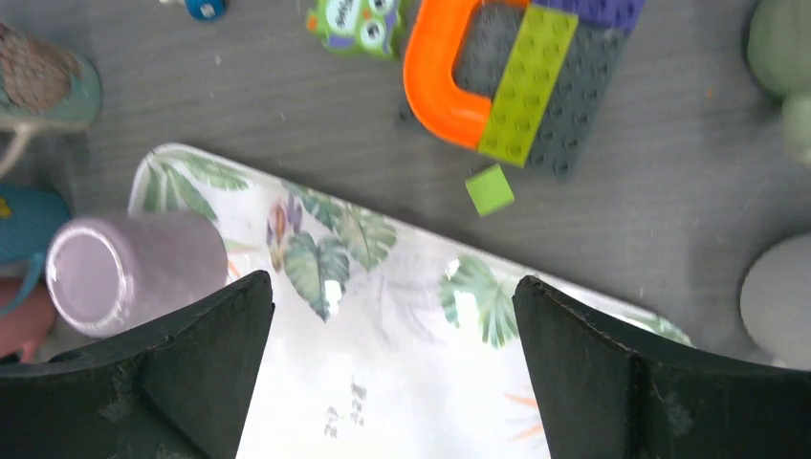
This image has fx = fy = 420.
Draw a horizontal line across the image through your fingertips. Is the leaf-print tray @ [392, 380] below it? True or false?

True.

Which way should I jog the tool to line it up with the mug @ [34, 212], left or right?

Should be left.

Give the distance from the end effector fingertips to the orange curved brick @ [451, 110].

My estimate: 16.1 cm.

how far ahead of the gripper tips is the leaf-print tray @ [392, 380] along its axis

3.5 cm.

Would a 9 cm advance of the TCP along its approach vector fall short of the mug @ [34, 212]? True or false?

True

